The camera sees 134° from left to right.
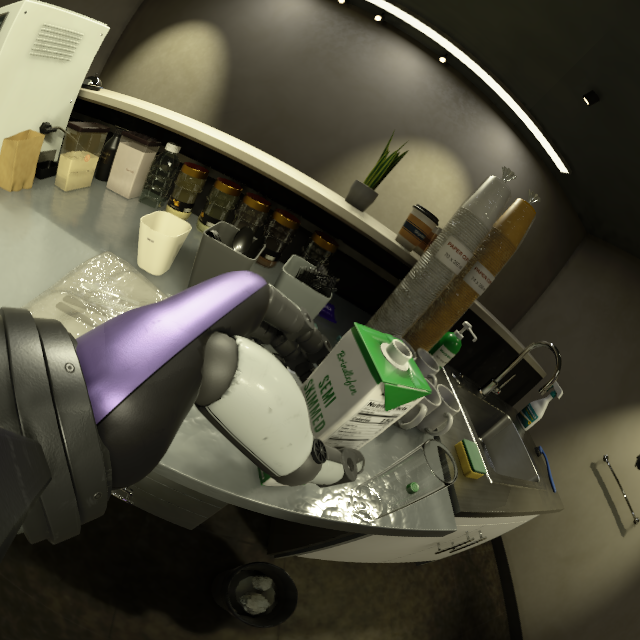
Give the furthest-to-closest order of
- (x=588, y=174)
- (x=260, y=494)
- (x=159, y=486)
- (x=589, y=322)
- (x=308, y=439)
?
(x=589, y=322) → (x=588, y=174) → (x=159, y=486) → (x=260, y=494) → (x=308, y=439)

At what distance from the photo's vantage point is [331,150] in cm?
173.0

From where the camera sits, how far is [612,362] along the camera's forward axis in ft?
4.10

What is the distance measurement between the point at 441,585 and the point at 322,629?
86.2 cm

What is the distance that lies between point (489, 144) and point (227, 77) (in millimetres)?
2096

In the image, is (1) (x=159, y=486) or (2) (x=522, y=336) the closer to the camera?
(1) (x=159, y=486)

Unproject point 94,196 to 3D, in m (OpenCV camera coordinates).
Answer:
(-0.610, -0.334, 0.512)

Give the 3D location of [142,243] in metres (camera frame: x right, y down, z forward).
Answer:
(-0.321, -0.138, 0.411)

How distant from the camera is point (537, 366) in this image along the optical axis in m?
1.05

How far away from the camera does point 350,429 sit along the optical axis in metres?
0.23

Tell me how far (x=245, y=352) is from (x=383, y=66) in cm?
227.7

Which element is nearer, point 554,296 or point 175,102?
point 175,102

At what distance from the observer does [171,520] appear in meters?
0.63

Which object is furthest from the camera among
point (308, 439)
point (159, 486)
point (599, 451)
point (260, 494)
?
point (599, 451)

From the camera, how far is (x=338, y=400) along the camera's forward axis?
22.1cm

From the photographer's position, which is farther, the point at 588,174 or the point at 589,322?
the point at 589,322

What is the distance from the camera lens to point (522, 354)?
0.87 m

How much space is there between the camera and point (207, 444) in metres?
0.29

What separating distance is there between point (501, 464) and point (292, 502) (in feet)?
3.59

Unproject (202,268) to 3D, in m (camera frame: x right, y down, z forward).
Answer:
(-0.195, -0.086, 0.422)

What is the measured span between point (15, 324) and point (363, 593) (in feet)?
5.07

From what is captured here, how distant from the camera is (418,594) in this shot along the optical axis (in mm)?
892

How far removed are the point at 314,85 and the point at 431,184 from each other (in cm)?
115.6
